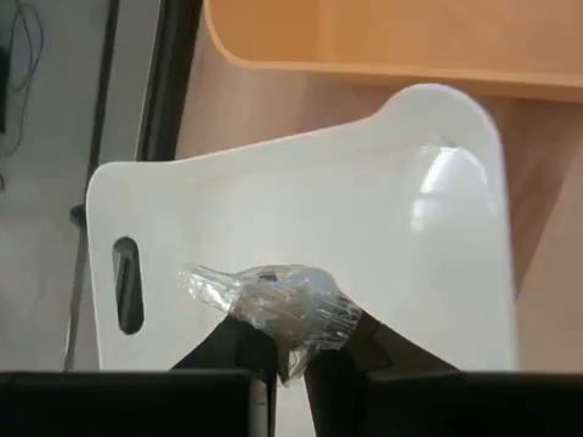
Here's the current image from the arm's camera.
How far off is the point at (179, 114) from the point at (58, 206)? [centimeters]
197.7

what depth is the point at (447, 334) at
[centimeters]
19.0

What's the distance to the point at (17, 260) from the camera position? [centimeters]
216.7

what depth is the point at (179, 114) at
[centimeters]
27.4

what depth is the point at (452, 351) at
[centimeters]
18.8

